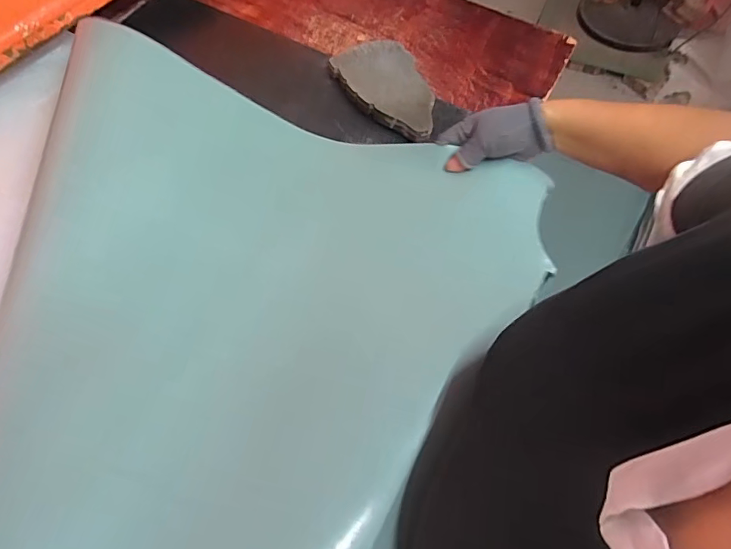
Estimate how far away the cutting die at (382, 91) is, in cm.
68.0
